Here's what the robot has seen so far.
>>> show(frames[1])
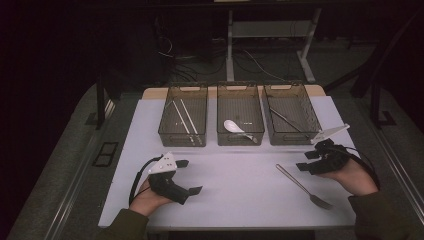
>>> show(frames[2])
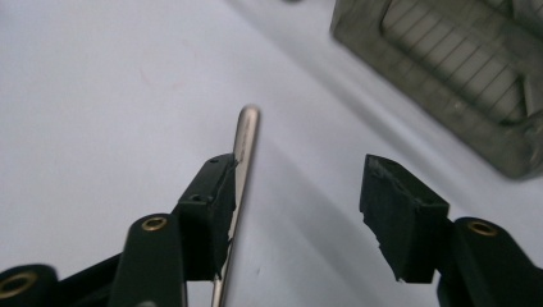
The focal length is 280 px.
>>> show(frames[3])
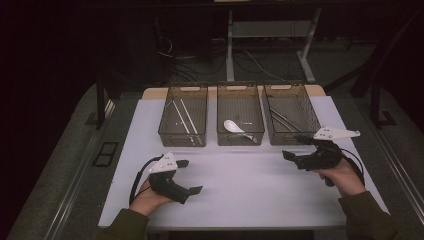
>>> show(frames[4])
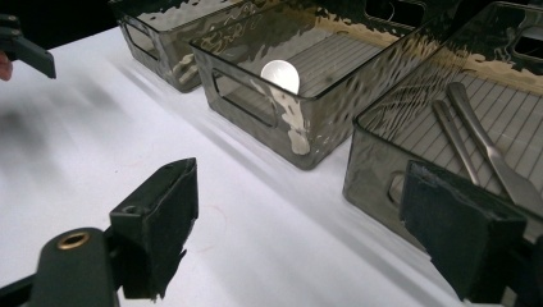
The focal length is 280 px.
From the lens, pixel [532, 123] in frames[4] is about 26cm away.
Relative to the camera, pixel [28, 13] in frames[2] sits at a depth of 21cm.
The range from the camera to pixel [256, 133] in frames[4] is 27cm.
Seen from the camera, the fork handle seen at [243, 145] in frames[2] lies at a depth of 17cm.
